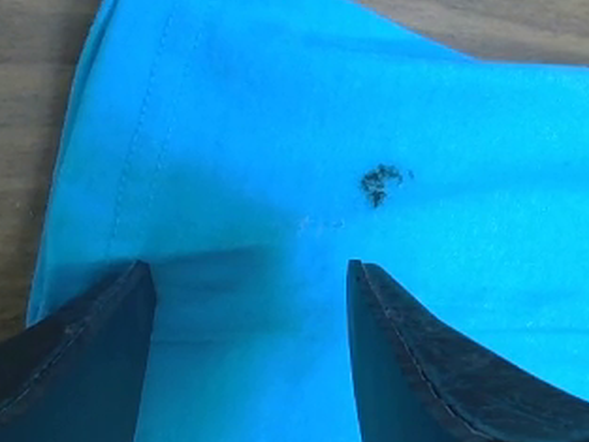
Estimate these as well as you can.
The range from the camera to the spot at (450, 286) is 18 centimeters.
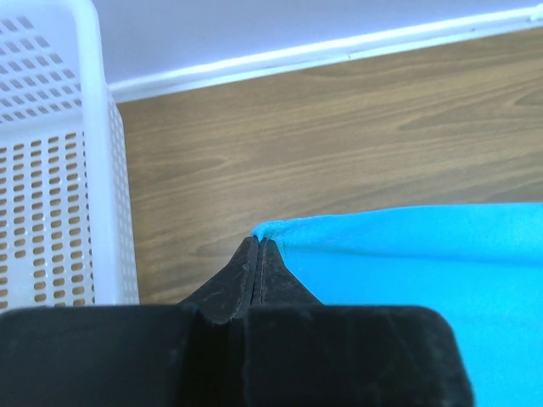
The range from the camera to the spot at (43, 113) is 28 centimeters.
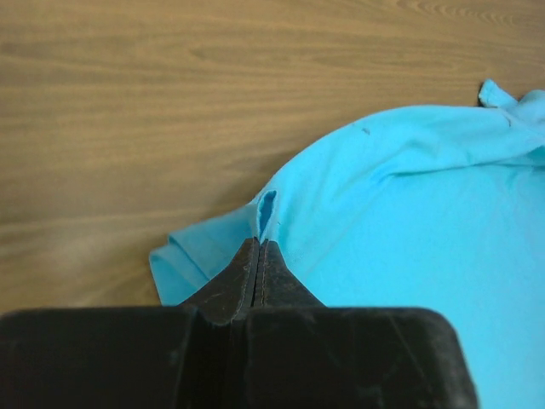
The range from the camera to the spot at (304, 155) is 24 centimeters.
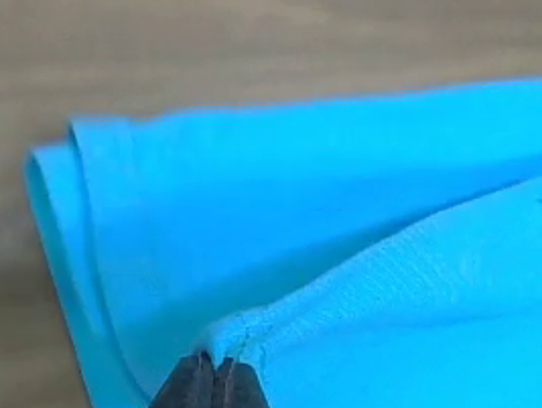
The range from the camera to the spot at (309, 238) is 27 centimeters.
